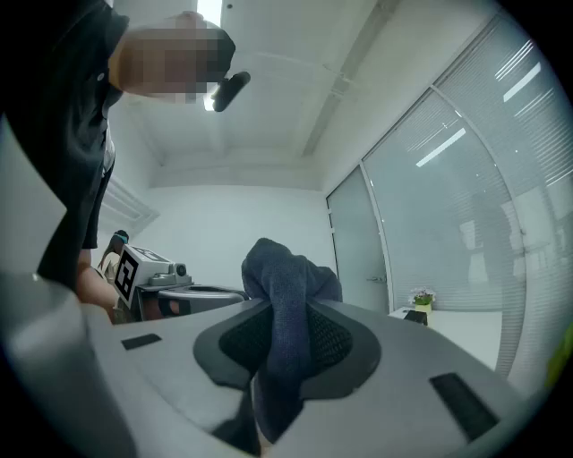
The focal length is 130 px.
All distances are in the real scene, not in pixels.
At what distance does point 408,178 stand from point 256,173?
207.6 cm

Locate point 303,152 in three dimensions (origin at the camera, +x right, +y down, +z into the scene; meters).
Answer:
(0.297, -1.462, 2.382)

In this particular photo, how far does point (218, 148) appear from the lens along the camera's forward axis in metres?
1.946

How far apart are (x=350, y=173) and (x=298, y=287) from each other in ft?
6.010

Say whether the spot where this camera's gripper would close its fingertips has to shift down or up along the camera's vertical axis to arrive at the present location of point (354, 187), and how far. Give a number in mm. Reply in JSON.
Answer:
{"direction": "up", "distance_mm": 558}

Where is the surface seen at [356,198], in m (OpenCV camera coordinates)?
(0.828, -0.366, 1.495)

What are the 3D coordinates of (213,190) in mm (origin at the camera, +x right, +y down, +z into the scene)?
(-1172, -612, 1943)

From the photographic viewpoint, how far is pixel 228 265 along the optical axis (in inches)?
66.69

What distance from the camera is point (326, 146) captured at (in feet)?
6.793

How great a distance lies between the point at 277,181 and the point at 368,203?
1450mm

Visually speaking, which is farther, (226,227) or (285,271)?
(226,227)

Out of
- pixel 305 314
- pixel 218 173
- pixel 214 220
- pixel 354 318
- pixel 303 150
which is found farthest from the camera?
pixel 303 150

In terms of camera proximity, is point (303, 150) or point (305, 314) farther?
point (303, 150)

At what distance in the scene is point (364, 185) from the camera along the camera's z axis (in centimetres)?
135.3

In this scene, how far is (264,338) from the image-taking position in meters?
0.084

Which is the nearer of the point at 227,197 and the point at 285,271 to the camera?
the point at 285,271

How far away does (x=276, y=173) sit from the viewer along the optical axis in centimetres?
221.9

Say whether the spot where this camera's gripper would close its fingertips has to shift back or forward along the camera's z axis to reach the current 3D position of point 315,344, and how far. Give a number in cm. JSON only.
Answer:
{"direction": "back", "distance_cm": 2.8}

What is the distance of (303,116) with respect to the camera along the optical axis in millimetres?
1766

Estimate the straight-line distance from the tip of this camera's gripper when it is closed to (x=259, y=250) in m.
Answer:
0.038

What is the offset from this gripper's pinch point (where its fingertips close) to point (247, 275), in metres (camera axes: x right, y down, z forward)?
(-0.026, -0.014, 0.000)

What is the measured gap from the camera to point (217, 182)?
6.549ft

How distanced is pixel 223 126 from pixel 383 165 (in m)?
2.291

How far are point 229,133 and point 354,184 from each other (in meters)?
2.204

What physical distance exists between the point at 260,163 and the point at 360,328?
2.556m

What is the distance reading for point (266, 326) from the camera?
0.286 ft

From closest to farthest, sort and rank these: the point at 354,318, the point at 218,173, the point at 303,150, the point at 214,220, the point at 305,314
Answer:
the point at 354,318 → the point at 305,314 → the point at 214,220 → the point at 218,173 → the point at 303,150
